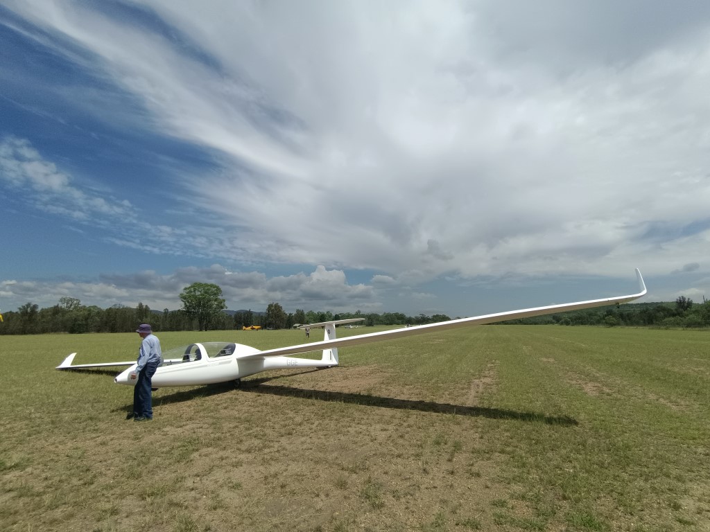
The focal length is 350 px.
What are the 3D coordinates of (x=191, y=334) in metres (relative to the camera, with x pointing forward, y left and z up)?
(56.47, 26.55, -11.22)

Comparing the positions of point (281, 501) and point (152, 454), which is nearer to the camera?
point (281, 501)

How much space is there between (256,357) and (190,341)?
30.8 meters

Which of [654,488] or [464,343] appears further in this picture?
[464,343]

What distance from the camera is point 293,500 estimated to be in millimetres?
3873

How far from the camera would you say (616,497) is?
3.85 metres

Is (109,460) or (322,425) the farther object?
(322,425)

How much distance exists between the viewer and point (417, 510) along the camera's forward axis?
364 cm

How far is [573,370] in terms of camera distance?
13.2 metres

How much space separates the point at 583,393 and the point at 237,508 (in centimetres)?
918

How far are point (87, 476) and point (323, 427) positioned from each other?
3.55 meters

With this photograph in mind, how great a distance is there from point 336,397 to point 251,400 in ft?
7.16

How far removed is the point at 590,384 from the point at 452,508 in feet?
30.2

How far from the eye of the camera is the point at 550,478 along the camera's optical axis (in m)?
4.29

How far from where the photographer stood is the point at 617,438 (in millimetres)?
5766

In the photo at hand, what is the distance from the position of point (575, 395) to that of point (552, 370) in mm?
4898

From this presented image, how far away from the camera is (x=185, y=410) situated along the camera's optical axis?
7898 mm

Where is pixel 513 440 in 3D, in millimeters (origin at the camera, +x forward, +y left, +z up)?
(5691, -2597, -2858)

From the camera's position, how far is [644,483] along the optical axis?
4.18 metres

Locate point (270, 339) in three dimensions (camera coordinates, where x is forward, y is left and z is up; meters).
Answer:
(38.00, 9.29, -8.00)

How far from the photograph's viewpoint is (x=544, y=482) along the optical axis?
165 inches

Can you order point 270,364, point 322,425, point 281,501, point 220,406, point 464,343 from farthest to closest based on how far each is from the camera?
point 464,343, point 270,364, point 220,406, point 322,425, point 281,501

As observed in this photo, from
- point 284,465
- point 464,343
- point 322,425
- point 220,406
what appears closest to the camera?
point 284,465
